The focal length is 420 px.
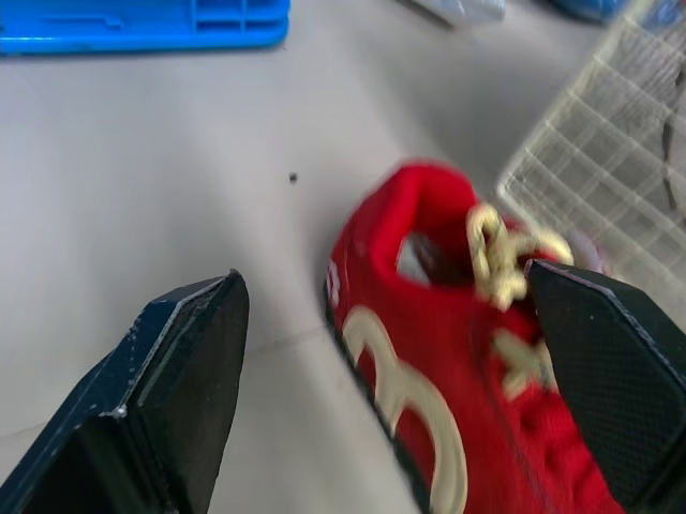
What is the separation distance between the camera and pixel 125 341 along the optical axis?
0.06m

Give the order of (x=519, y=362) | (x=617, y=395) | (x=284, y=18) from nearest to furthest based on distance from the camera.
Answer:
(x=617, y=395) < (x=519, y=362) < (x=284, y=18)

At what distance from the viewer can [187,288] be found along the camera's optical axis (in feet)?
0.27

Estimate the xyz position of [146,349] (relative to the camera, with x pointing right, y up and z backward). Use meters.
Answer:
(-0.030, -0.014, -0.063)

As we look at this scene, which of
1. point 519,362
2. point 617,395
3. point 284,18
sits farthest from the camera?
point 284,18

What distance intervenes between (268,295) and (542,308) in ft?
0.34

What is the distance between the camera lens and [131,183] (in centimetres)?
18.0

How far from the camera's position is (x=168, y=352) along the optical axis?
63 mm

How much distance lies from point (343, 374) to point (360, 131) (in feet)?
0.46

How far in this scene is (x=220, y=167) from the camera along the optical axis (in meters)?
0.20

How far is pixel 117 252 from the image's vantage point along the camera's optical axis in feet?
0.53

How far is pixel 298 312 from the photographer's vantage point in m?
0.16

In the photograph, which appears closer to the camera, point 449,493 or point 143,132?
point 449,493

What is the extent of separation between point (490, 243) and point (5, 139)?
20.2 cm

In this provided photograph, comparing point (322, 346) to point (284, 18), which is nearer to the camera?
point (322, 346)

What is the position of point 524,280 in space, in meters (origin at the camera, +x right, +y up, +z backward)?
(0.048, -0.007, -0.112)

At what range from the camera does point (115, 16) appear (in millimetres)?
201

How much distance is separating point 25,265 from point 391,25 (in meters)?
0.29

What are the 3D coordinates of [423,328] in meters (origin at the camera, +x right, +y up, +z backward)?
(0.025, -0.023, -0.131)

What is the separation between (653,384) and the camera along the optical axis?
60mm

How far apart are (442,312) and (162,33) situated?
202 millimetres

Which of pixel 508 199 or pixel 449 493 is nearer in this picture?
pixel 449 493

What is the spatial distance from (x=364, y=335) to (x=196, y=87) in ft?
0.55
